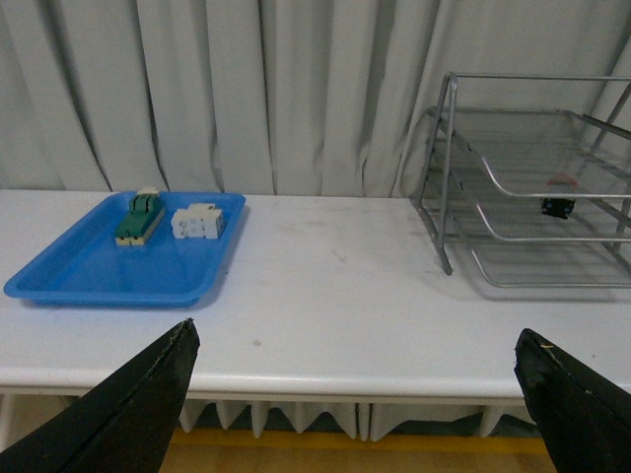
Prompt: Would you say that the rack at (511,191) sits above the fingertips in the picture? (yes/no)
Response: Yes.

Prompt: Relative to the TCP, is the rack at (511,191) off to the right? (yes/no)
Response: yes

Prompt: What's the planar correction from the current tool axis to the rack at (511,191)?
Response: Shift 0.217 m to the right and 0.106 m down.

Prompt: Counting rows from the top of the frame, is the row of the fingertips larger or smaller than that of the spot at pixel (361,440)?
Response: The row number is smaller for the fingertips.

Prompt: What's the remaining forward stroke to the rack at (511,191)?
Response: About 0.342 m, forward only.

